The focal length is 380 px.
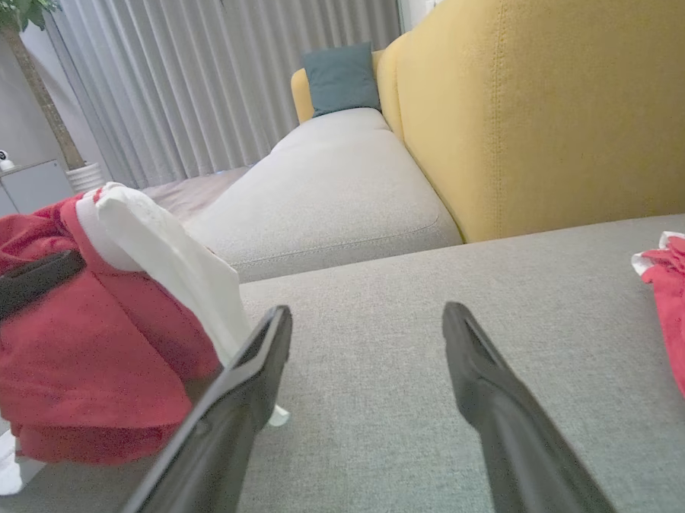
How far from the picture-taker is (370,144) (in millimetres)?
1171

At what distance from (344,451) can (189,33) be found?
12.624 ft

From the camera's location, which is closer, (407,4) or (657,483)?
(657,483)

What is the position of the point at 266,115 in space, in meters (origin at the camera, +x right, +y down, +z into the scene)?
(-0.686, -1.263, 3.530)

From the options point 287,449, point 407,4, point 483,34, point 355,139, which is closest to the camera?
point 287,449

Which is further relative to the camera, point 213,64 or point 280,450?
point 213,64

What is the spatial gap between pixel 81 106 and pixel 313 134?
2.902 m

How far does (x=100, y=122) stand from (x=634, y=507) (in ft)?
14.141

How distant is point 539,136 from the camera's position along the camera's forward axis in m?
0.457

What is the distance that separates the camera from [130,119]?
3537mm

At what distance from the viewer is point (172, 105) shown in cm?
349.3

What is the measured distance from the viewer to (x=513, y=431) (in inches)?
2.59

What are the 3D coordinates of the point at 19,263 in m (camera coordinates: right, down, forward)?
(-0.149, 0.003, 0.176)

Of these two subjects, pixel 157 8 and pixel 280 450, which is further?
pixel 157 8

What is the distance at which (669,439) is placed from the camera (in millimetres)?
156

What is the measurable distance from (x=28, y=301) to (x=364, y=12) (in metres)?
3.641

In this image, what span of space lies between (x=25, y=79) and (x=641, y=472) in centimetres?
396.6

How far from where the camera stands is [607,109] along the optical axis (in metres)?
0.434

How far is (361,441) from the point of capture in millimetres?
192

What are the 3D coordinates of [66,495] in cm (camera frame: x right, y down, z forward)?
(-15.8, 13.6, 20.5)

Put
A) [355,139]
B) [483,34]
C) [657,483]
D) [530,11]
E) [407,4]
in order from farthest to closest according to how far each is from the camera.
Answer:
[407,4], [355,139], [483,34], [530,11], [657,483]

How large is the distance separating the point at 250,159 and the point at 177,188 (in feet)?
2.361

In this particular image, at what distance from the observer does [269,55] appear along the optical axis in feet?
10.926
